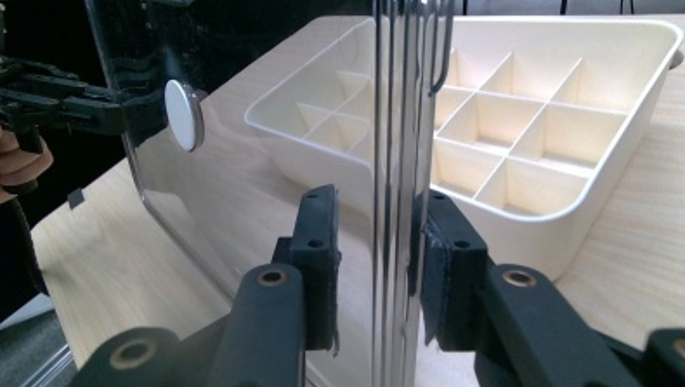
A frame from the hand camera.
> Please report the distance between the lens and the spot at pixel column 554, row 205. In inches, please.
10.0 in
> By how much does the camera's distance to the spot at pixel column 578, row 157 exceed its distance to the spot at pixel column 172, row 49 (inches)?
3.1 in
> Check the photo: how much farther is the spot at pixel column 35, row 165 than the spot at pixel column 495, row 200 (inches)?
2.1 in
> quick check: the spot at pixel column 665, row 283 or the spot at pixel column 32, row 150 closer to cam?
The spot at pixel column 665, row 283
